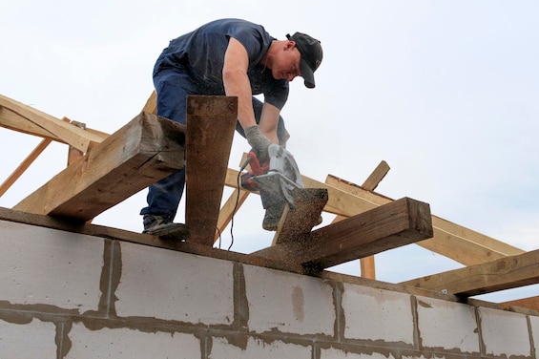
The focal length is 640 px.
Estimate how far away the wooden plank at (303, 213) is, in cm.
253.5
